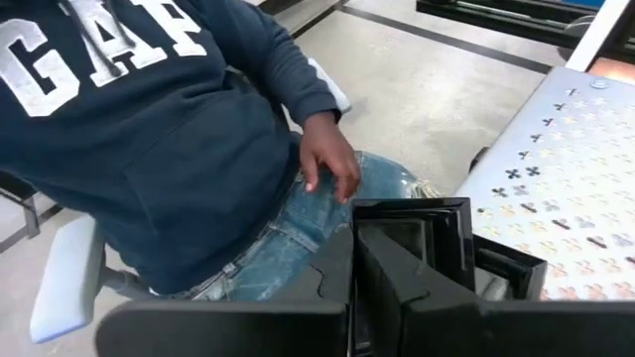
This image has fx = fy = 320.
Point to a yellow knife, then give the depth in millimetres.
Yellow knife not visible.
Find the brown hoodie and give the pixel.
Not in view.
